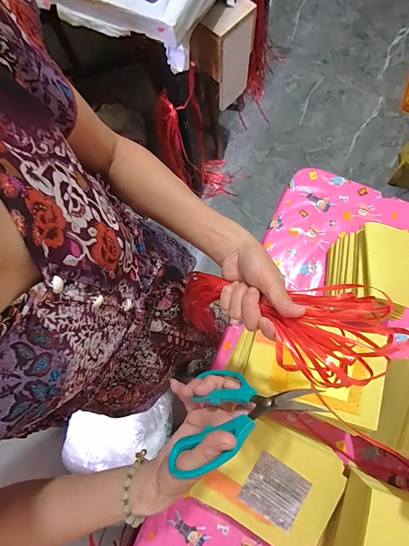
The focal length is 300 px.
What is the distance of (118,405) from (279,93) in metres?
1.829

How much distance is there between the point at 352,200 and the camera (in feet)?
2.333

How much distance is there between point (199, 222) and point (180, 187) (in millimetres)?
54

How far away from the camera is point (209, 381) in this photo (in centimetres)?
31.8

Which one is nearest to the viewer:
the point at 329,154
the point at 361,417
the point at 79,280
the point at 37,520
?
the point at 79,280

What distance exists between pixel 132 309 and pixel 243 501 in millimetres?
410

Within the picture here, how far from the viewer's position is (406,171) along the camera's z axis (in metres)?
1.373

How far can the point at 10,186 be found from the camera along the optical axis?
0.209 metres

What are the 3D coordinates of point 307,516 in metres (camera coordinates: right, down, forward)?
(0.182, 0.424, 0.476)

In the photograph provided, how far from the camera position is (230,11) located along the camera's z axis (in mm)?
1095

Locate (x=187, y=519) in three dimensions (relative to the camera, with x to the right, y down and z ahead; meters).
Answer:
(-0.028, 0.466, 0.539)

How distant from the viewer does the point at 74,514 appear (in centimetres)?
30.4

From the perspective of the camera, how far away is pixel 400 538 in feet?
1.183

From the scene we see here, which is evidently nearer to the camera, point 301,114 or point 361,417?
point 361,417

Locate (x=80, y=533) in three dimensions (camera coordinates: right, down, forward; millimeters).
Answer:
(-123, 264, 298)

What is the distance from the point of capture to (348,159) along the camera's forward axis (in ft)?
5.297

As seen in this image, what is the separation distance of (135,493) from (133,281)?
217mm

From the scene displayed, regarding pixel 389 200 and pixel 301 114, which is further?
pixel 301 114

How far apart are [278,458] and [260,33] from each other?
190.7 cm

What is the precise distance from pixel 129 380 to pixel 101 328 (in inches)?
7.65

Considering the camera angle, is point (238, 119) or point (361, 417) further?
point (238, 119)

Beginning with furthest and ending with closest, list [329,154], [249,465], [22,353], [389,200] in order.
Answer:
[329,154]
[389,200]
[249,465]
[22,353]

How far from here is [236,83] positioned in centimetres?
130.0
